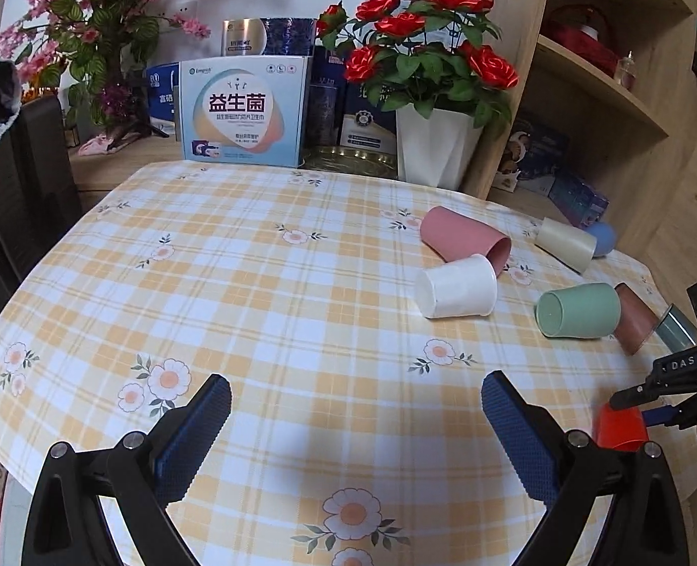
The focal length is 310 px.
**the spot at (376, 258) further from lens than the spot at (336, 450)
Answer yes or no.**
yes

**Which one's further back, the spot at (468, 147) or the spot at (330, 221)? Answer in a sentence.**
The spot at (468, 147) is more distant.

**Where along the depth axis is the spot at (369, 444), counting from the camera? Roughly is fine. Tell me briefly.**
Around 0.21 m.

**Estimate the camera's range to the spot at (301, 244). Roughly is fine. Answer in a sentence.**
Its depth is about 0.37 m.

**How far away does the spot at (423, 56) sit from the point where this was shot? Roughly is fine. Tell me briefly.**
Approximately 0.33 m.

